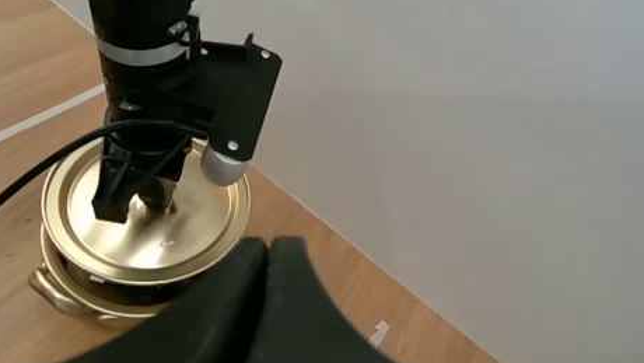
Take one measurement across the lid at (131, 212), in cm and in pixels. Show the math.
Physical span ~ 16.8 cm
Edge pixels: (44, 214), (248, 211)
Span in the image = sqrt((248 - 44)**2 + (214 - 211)**2) = 204 px
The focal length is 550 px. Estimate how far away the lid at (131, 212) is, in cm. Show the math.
Distance from the camera = focal length * physical span / span in the image = 550 * 16.8 / 204 = 45.3 cm
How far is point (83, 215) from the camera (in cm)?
45.2
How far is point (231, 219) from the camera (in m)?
0.485
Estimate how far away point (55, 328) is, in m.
0.468
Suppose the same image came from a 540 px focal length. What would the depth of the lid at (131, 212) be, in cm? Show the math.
Distance from the camera = focal length * physical span / span in the image = 540 * 16.8 / 204 = 44.5 cm
